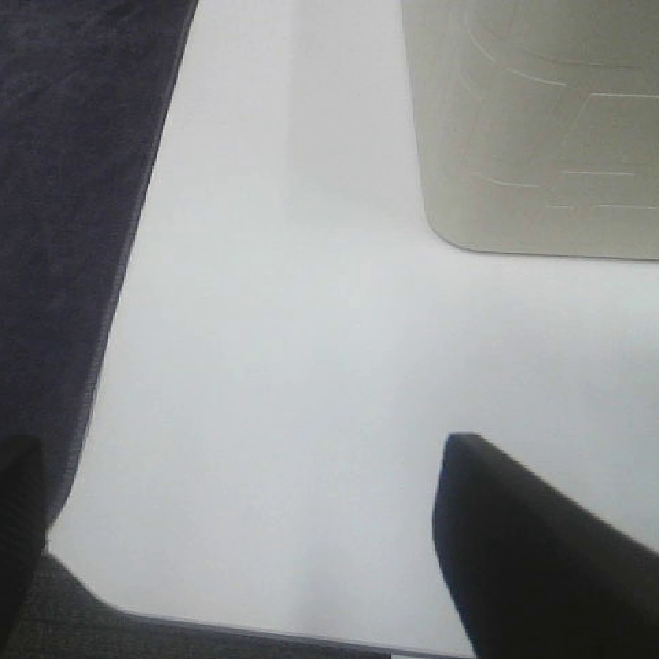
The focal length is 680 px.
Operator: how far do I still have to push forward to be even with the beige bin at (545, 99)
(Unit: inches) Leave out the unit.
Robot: 8.7
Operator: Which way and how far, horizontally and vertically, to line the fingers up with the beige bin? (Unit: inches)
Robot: right 5.6; up 1.9
